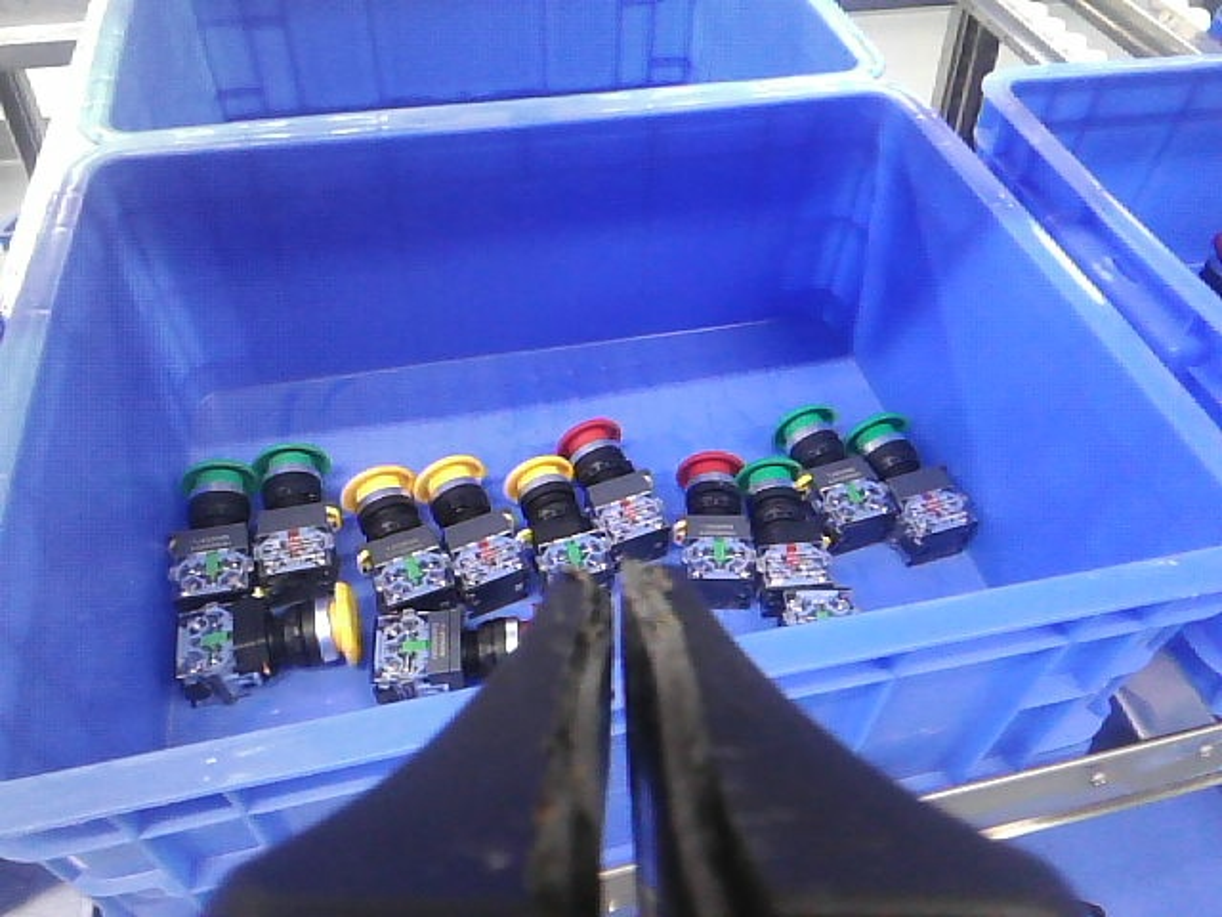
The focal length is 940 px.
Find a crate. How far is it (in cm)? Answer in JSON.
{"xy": [176, 62], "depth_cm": 62.0}
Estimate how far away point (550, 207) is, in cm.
51.0
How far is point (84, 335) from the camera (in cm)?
39.2
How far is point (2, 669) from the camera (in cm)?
28.0
